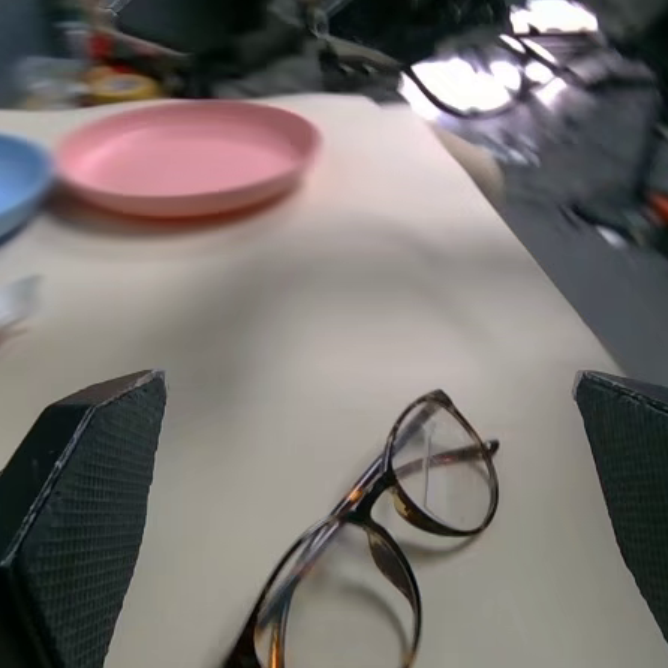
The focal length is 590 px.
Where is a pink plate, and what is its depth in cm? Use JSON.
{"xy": [270, 149], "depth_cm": 47.5}
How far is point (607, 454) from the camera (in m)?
0.093
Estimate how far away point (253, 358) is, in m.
0.269
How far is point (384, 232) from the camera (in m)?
0.367
